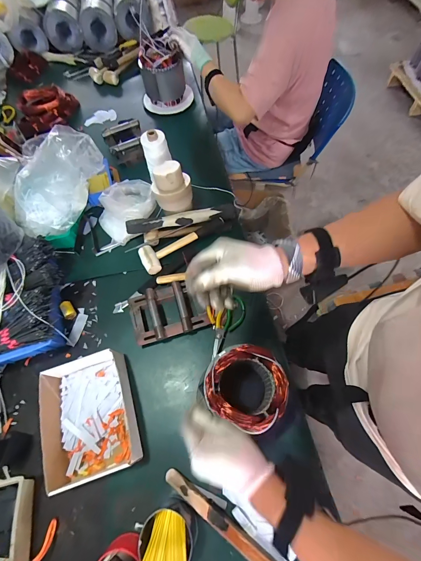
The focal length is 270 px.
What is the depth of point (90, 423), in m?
0.58
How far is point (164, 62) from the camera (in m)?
0.94
